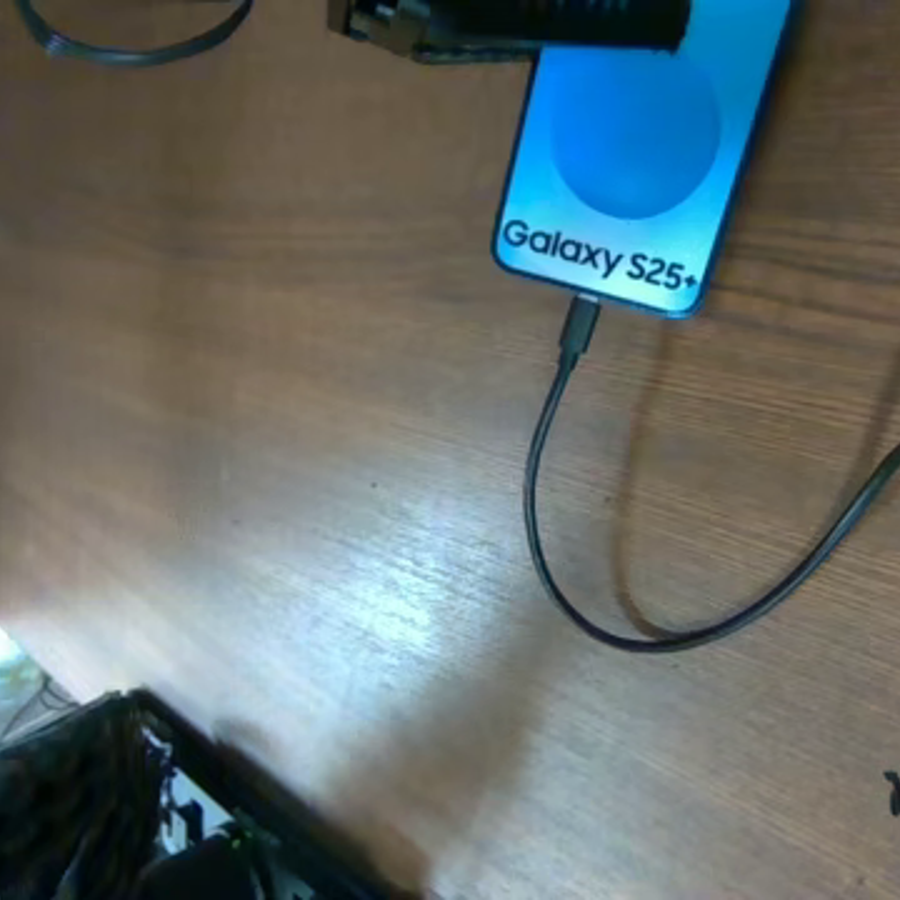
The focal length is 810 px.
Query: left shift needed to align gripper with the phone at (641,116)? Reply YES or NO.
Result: NO
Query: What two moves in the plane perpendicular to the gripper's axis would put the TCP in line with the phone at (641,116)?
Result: 1.2 inches right, then 2.3 inches up
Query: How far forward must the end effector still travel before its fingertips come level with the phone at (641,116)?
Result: about 8.7 inches
